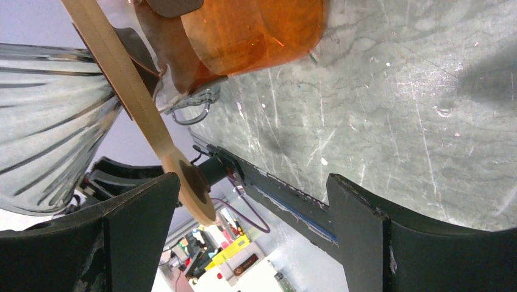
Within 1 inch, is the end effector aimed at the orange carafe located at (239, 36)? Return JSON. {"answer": false}
